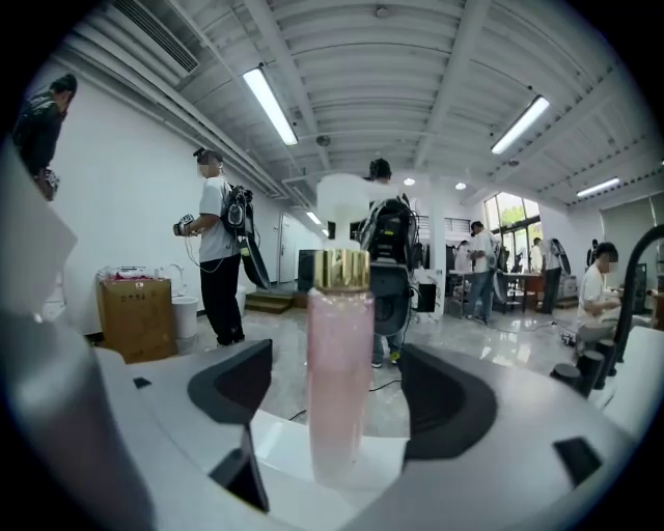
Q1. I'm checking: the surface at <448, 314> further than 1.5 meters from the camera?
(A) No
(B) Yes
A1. B

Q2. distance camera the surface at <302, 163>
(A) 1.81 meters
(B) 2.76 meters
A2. B

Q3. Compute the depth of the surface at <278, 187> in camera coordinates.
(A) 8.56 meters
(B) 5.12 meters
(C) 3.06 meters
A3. C

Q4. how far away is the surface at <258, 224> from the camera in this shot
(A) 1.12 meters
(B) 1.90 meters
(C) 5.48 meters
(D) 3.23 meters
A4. D

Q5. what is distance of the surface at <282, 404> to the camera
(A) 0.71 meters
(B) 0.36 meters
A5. A

